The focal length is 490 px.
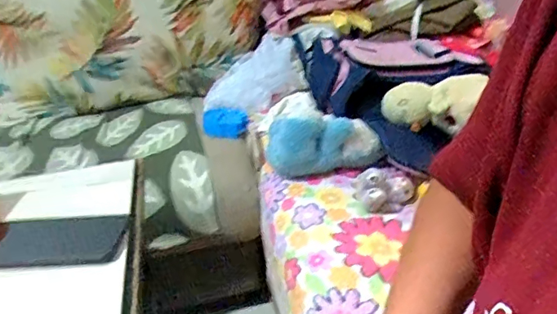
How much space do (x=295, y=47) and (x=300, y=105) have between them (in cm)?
24.4

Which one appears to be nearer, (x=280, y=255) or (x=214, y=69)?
(x=280, y=255)

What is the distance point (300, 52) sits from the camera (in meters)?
1.28

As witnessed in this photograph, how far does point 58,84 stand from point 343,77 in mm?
746

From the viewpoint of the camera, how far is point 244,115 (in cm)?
117.6

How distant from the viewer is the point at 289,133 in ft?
2.78

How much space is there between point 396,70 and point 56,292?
2.653ft

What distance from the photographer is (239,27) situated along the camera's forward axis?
4.408 ft

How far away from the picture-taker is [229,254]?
1.05 meters

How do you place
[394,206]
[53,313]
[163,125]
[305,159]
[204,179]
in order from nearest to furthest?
1. [53,313]
2. [394,206]
3. [305,159]
4. [204,179]
5. [163,125]

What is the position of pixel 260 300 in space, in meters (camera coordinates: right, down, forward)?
(-0.045, 0.351, 1.190)

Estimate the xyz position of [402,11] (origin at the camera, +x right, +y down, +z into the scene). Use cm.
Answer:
(35.1, -41.1, 137.8)

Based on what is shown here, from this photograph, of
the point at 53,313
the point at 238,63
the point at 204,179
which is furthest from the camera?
the point at 238,63

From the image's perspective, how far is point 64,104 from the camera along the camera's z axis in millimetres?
1281

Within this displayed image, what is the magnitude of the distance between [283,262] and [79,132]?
0.75 metres

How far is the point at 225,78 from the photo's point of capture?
4.051 feet

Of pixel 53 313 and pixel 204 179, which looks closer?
pixel 53 313

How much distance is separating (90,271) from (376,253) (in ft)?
1.29

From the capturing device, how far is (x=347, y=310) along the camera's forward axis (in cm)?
62.8

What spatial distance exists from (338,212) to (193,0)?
730mm

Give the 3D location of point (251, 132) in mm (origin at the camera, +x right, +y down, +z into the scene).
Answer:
(-65, -59, 1150)

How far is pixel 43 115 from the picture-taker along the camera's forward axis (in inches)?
49.78

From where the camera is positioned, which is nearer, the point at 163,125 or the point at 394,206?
the point at 394,206
